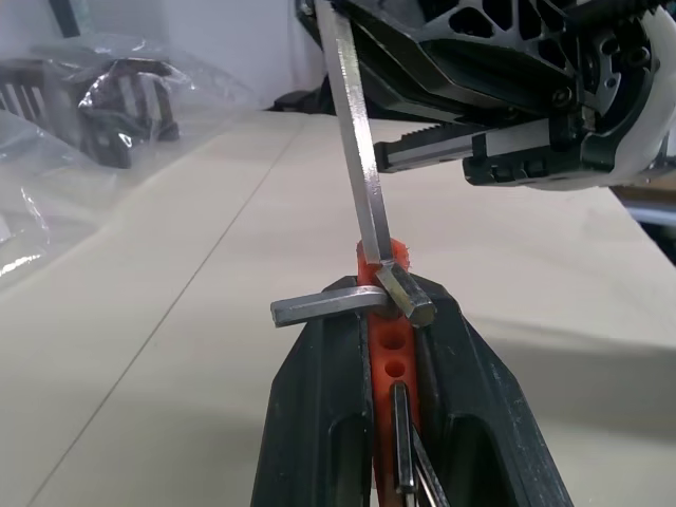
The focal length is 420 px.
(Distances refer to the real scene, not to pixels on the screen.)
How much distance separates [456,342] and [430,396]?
0.034ft

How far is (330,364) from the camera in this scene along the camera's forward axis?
0.213 feet

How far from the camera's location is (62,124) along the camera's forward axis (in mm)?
400

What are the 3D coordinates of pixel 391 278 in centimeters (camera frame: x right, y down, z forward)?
(1.0, 0.4, 7.4)

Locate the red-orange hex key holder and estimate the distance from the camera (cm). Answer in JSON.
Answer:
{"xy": [381, 348], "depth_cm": 7.2}

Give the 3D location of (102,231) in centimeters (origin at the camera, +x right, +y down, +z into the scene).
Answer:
(-20.2, -2.1, 35.8)

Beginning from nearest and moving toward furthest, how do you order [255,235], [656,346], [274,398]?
[274,398]
[656,346]
[255,235]

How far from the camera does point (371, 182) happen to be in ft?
0.246

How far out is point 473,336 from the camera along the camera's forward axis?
7.0 cm

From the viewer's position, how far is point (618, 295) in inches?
12.10

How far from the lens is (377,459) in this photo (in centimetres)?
6.5

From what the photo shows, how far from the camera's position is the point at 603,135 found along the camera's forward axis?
10.7 cm

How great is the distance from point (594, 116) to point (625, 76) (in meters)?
0.012

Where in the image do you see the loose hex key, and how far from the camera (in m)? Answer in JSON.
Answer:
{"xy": [359, 179], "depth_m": 0.075}

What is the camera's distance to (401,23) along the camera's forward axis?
0.236ft

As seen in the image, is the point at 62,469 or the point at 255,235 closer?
the point at 62,469

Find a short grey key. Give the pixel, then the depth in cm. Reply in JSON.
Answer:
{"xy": [316, 310], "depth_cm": 7.2}

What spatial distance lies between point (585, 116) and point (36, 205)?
40.2 cm

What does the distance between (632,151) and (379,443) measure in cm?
10.2

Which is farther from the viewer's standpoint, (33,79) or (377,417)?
(33,79)
